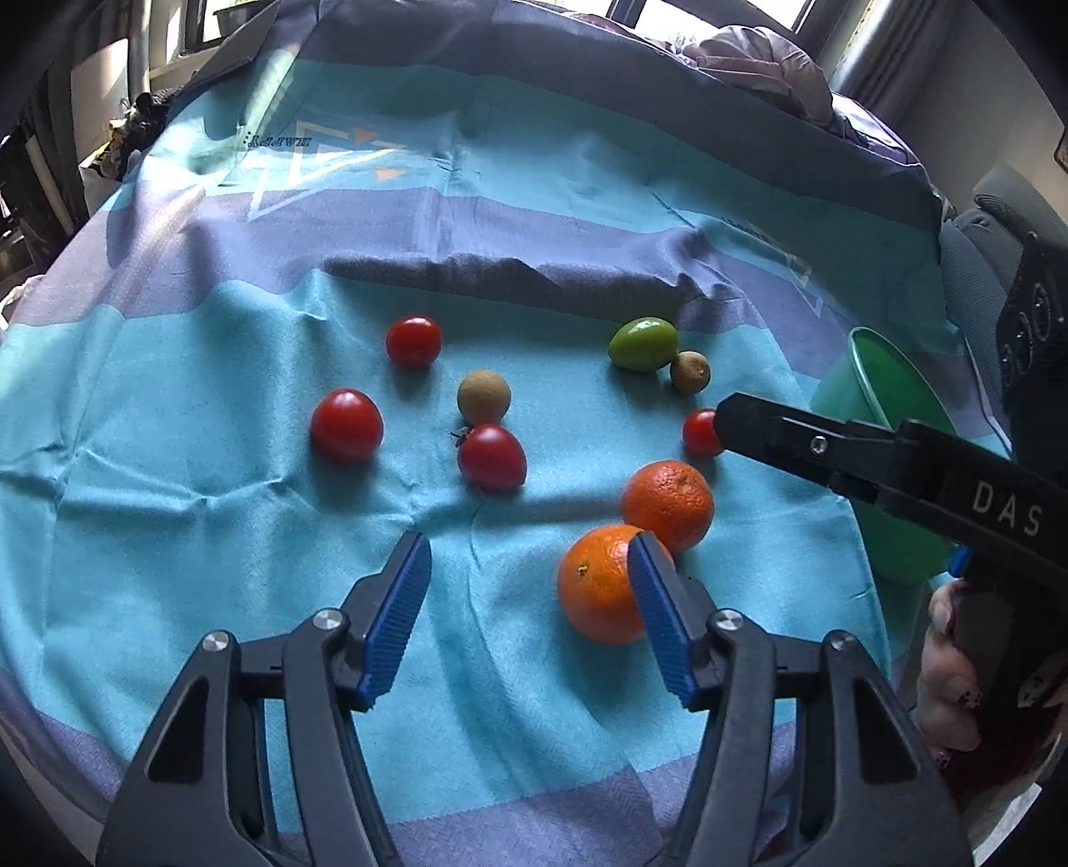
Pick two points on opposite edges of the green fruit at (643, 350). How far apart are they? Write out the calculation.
True span ≈ 3.2 cm
Edge pixels: (643, 317), (643, 371)
Span in the image = 371 − 317 = 54 px
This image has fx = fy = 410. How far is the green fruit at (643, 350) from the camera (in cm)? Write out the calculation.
Distance from the camera = focal length × true span / span in the image = 410 × 3.2 / 54 = 24.3 cm
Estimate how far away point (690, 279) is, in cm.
25.9
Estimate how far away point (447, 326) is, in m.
0.216
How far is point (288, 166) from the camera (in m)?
0.282
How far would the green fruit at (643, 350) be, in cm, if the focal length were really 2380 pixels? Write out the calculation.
Distance from the camera = focal length × true span / span in the image = 2380 × 3.2 / 54 = 141.0 cm
